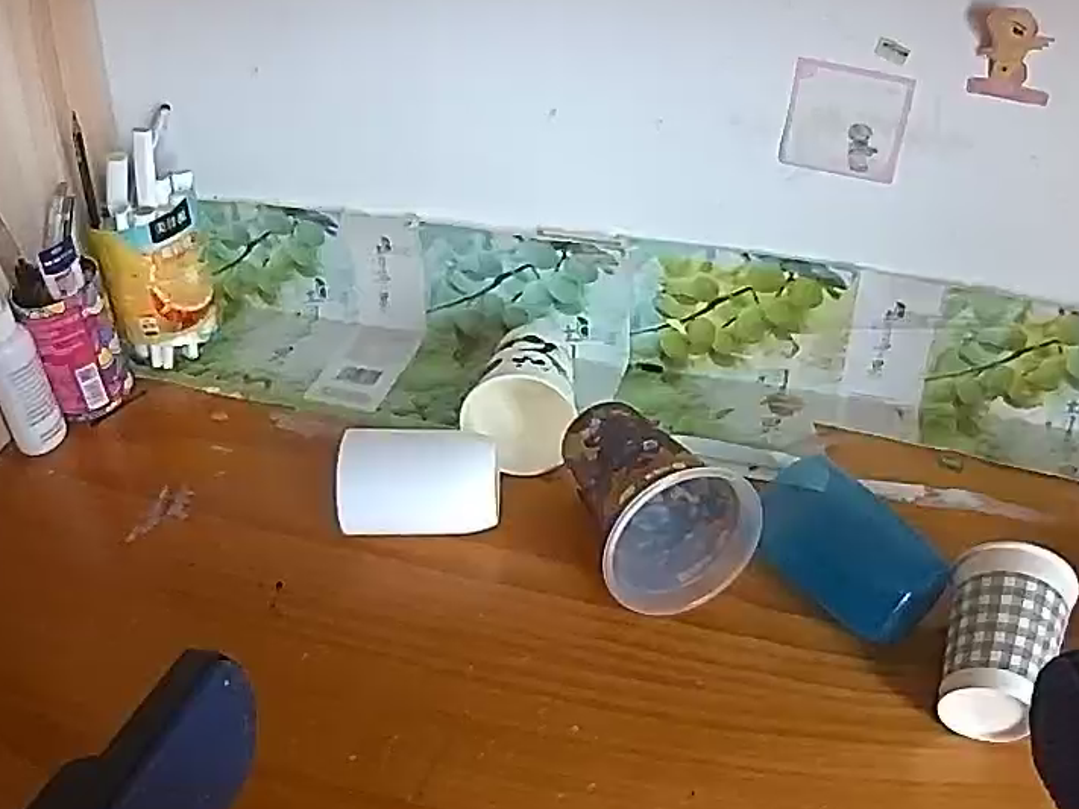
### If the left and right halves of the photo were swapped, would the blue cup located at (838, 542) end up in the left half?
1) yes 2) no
1

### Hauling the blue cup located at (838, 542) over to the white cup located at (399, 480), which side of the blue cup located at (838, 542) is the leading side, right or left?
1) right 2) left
2

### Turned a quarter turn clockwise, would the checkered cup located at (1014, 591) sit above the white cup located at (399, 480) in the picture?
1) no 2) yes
1

